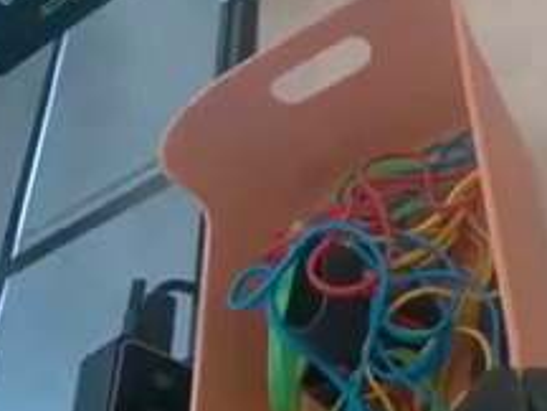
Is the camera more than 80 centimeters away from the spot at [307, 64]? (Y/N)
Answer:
N
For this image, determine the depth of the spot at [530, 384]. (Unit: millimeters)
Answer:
about 97 millimeters
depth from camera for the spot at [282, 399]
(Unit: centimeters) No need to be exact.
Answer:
about 29 centimeters
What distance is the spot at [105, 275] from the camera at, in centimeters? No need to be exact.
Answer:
about 219 centimeters
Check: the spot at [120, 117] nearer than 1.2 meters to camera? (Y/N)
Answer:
N
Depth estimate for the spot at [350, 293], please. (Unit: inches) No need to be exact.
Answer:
about 11 inches
